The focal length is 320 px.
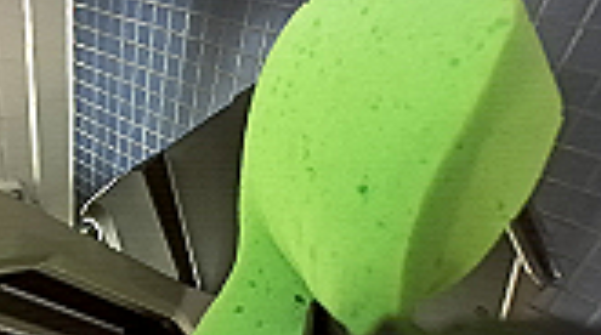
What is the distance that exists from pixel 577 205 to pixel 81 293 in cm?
63.8

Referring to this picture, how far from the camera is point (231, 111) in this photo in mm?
437

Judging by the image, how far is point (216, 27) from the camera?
2.213 ft

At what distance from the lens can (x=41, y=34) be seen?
0.843 meters

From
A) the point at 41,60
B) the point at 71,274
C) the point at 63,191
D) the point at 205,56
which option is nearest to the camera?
the point at 71,274

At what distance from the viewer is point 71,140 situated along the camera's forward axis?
3.310 feet

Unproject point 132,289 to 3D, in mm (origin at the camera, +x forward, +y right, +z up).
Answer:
(265, -143, -104)

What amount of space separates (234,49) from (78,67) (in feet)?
1.877

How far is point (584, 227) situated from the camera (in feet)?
1.607

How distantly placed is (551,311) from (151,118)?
93.9 centimetres

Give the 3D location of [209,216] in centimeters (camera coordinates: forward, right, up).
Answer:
(46.7, -13.5, -7.3)

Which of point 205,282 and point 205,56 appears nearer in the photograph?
point 205,282

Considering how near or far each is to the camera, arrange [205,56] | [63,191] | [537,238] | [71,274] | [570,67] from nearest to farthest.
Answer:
[71,274] → [537,238] → [570,67] → [205,56] → [63,191]

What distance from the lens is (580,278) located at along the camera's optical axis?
50.8 centimetres

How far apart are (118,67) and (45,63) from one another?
0.237m

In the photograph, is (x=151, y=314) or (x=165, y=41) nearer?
(x=151, y=314)

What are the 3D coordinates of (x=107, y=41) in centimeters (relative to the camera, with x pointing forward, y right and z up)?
(83.3, -51.7, 33.7)

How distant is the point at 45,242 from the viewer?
9.08 inches

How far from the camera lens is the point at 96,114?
927 mm

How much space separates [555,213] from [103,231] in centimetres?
73.7

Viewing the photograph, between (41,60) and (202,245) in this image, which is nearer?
(202,245)

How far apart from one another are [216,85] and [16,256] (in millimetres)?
553

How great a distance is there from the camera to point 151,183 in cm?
48.9
